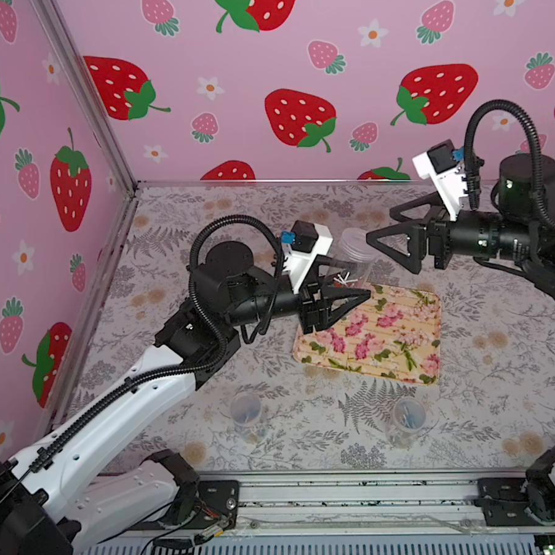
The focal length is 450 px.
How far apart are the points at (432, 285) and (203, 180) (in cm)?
68.8
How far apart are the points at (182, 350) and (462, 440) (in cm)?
57.2
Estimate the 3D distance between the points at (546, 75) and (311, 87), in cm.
54.3
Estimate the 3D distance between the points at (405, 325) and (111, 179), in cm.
84.7
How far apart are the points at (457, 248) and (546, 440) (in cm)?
51.5
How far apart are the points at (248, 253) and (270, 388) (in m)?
0.447
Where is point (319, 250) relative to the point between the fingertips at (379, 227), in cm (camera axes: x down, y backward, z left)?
2.9, 4.9, 8.4
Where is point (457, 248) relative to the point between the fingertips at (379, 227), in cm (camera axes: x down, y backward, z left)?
2.6, 6.5, -8.7
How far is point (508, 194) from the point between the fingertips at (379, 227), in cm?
18.3
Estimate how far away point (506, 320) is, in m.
0.978
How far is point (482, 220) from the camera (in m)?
0.540
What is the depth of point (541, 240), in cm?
47.9
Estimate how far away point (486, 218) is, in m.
0.541
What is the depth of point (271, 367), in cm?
91.2
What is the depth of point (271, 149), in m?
1.184
